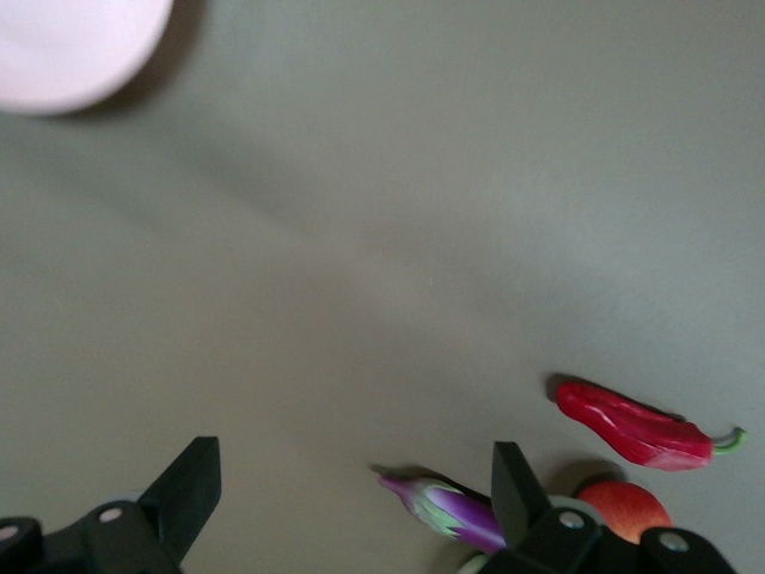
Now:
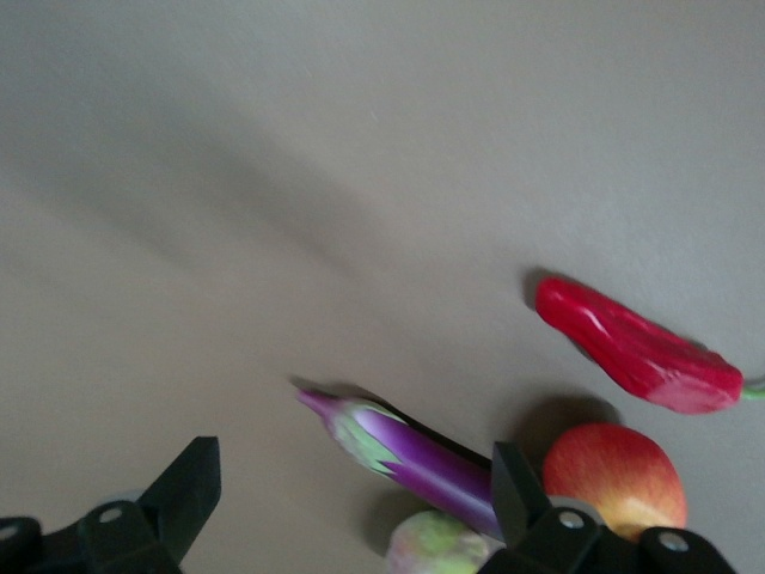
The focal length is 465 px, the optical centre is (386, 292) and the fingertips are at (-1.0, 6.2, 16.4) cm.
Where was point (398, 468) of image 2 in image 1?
[463, 531]
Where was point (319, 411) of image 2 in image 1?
[398, 492]
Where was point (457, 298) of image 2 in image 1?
[496, 398]
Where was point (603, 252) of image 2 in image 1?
[603, 357]
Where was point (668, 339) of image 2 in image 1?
[656, 419]
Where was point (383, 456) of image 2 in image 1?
[450, 523]
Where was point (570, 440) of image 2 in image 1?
[589, 497]
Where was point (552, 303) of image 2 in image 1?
[570, 403]
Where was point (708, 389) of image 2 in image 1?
[688, 456]
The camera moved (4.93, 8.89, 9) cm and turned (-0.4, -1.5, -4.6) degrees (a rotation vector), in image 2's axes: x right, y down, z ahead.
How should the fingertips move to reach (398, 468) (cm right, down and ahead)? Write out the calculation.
In image 1: (463, 531)
Lens distortion: small
Without the rotation = (463, 531) rotated by (0.4, 1.5, 4.6) degrees = (456, 534)
Shift in y = 534 - 468 = 66 px
Pixels from centre = 534 - 292 = 242 px
Depth = (focal length * move down - pixels from centre * move ahead) / shift = (465 * 8.89 - 242 * 9) / 66 = (4133.85 - 2178) / 66 = 1955.85 / 66 = 29.6 cm
Right of the camera = (x - centre x) * depth / focal length = (398 - 386) * 29.6 / 465 = 0.8 cm
Down from the camera = (y - centre y) * depth / focal length = (468 - 292) * 29.6 / 465 = 11.2 cm
From the fingertips = (right, down, depth) - fingertips = (0.8, 11.2, 29.6) - (-1.0, 6.2, 16.4) = (1.8, 5.0, 13.2) cm
Would closing now pinch that exact spot? no
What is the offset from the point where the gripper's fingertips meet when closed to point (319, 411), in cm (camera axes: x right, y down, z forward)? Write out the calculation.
In image 1: (398, 492)
Lens distortion: small
Without the rotation = (398, 492) rotated by (0.4, 1.5, 4.6) degrees = (394, 489)
Shift in y = 489 - 411 = 78 px
Pixels from centre = 489 - 292 = 197 px
Depth = (focal length * move down - pixels from centre * move ahead) / shift = (465 * 8.89 - 197 * 9) / 78 = (4133.85 - 1773) / 78 = 2360.85 / 78 = 30.3 cm
Right of the camera = (x - centre x) * depth / focal length = (319 - 386) * 30.3 / 465 = -4.4 cm
Down from the camera = (y - centre y) * depth / focal length = (411 - 292) * 30.3 / 465 = 7.8 cm
From the fingertips = (right, down, depth) - fingertips = (-4.4, 7.8, 30.3) - (-1.0, 6.2, 16.4) = (-3.4, 1.6, 13.9) cm
Would closing now pinch that exact spot? no
